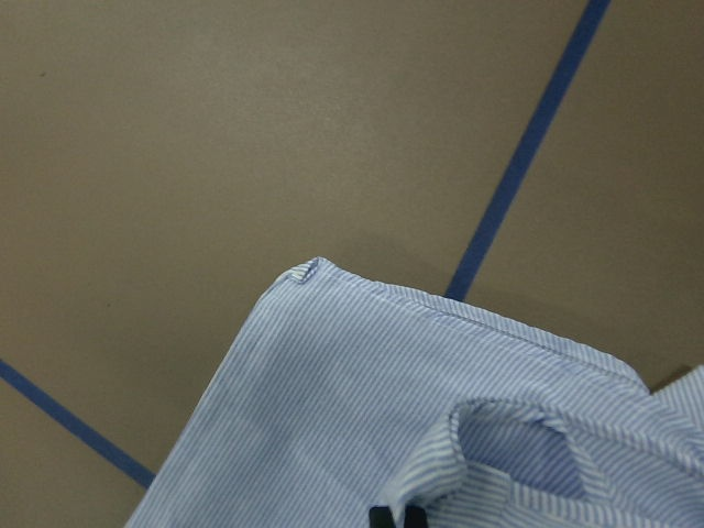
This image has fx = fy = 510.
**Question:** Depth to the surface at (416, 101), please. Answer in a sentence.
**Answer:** In camera coordinates, the surface at (416, 101) has a depth of 27.1 cm.

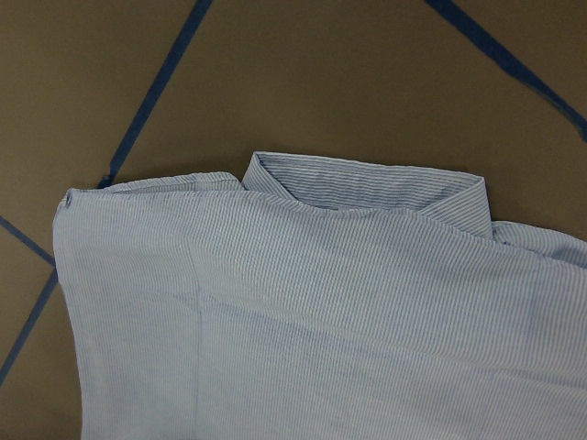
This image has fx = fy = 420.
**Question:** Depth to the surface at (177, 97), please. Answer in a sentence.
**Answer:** In camera coordinates, the surface at (177, 97) has a depth of 32.4 cm.

